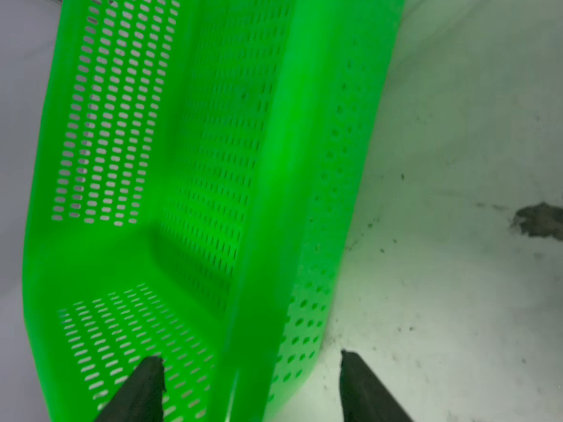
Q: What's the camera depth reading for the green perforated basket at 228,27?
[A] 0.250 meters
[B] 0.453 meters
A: [A]
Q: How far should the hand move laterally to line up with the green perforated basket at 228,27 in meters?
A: left: 0.011 meters
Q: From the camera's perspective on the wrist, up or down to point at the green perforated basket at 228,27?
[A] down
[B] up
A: [B]
